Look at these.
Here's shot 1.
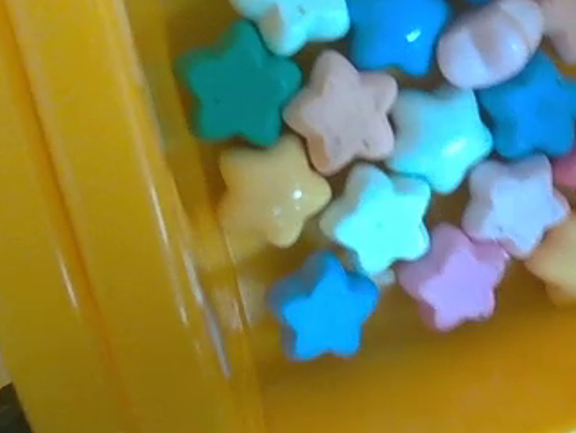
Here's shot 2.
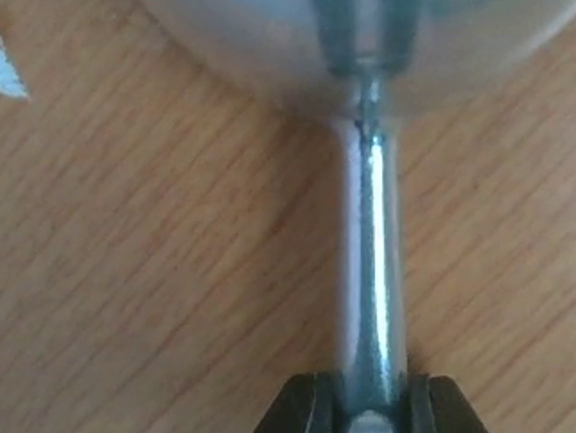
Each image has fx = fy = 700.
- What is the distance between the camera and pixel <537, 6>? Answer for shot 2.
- 2.6 inches
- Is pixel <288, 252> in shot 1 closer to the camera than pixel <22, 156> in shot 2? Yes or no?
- No
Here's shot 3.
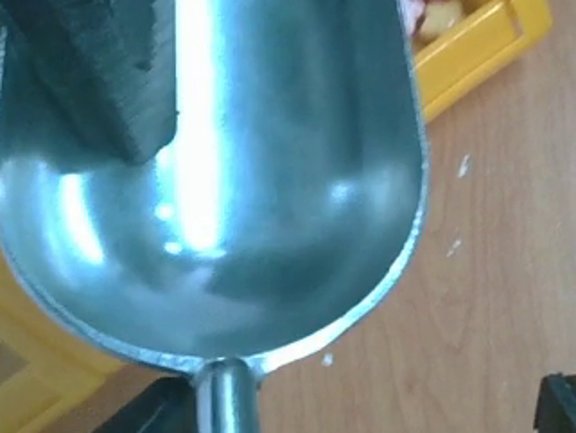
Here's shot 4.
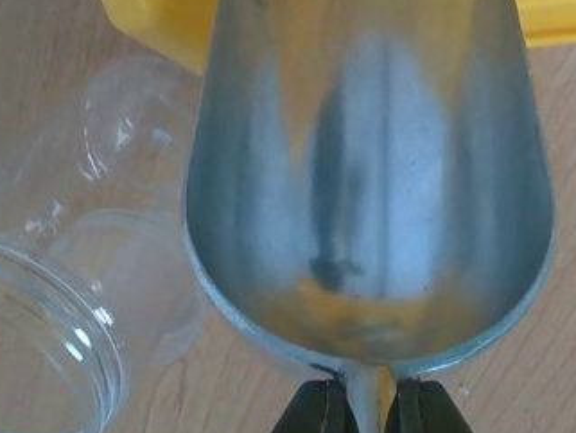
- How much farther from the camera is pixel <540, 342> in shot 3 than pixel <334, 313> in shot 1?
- 5.7 inches
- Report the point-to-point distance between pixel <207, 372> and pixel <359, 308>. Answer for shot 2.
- 1.1 inches
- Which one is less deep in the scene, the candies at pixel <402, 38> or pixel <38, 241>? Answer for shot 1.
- Pixel <38, 241>
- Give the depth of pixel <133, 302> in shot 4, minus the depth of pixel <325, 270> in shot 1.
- 6.0 inches
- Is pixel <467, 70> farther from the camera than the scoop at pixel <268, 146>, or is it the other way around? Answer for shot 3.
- Pixel <467, 70>
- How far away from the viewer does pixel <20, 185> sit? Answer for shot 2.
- 3.7 inches
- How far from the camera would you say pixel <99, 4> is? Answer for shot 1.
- 3.0 inches
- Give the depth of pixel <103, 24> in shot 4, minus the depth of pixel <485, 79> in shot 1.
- 3.8 inches
